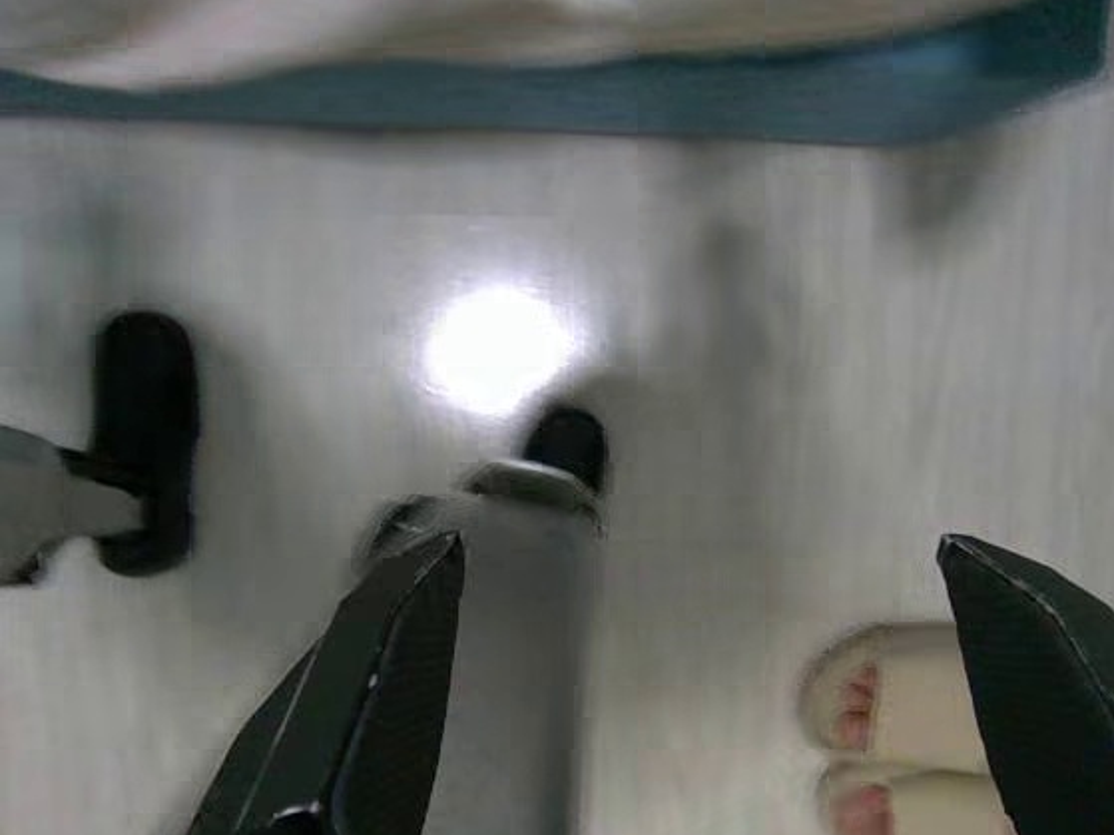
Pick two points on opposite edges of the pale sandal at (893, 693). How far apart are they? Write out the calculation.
Actual size ≈ 10.1 cm
Edge pixels: (893, 626), (893, 764)
Size in pixels = 764 - 626 = 138 px
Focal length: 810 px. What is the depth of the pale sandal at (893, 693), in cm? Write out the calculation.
Distance from the camera = focal length × actual size / size in pixels = 810 × 10.1 / 138 = 59.3 cm
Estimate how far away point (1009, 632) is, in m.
0.094
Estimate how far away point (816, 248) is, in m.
0.582
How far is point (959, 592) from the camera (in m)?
0.107
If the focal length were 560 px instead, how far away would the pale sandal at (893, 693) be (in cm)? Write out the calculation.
Distance from the camera = focal length × actual size / size in pixels = 560 × 10.1 / 138 = 41.0 cm
